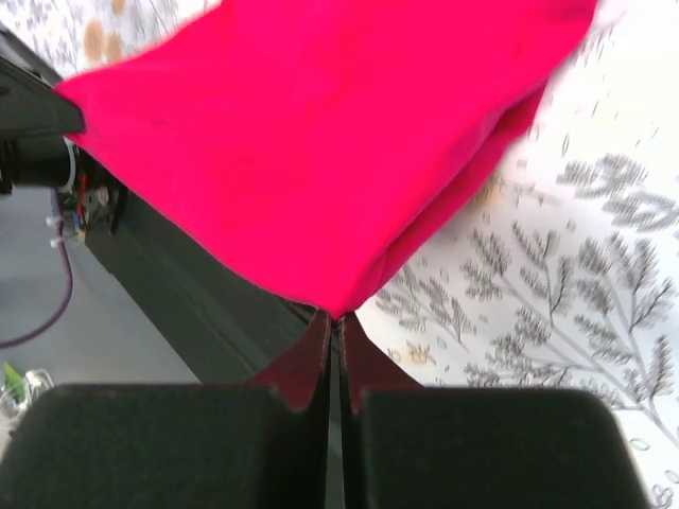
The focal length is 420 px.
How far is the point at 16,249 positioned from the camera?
58.4 cm

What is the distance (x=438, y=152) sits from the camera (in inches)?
6.97

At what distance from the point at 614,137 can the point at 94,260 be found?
1.564ft

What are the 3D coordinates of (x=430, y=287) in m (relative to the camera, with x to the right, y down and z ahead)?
(0.049, 0.015, 0.226)

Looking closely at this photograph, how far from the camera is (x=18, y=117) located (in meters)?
0.212

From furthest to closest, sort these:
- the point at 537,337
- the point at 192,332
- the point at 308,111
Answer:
the point at 192,332 → the point at 308,111 → the point at 537,337

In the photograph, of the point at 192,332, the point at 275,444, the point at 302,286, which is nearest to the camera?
the point at 275,444

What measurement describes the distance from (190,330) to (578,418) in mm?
363

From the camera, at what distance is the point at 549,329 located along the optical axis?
0.635 feet

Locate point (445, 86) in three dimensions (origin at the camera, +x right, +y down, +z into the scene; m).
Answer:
(0.050, -0.083, 0.198)

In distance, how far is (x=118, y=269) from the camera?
1.385 ft

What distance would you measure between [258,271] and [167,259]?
235mm

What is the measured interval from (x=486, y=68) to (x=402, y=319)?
0.442ft

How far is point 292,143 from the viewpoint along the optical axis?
227mm

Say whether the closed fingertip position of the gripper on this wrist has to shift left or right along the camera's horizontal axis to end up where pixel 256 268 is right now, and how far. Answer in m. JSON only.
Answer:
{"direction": "left", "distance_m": 0.033}

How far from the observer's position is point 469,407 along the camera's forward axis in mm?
33

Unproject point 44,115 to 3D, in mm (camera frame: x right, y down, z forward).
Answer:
(-155, -76, 216)

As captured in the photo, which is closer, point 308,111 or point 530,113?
point 530,113

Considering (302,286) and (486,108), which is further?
(486,108)

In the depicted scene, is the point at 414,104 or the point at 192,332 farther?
the point at 192,332

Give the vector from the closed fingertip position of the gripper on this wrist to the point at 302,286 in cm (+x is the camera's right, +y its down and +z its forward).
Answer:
(-1.2, -0.9, 0.4)

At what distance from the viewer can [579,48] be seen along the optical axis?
0.174m

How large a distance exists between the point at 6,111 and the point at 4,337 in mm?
600

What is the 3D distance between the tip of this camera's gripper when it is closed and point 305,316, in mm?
139

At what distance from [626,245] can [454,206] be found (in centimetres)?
7.3

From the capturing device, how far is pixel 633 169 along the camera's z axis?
0.168 m

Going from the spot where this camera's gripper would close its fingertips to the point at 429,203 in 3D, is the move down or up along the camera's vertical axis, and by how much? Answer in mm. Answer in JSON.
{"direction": "up", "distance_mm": 45}
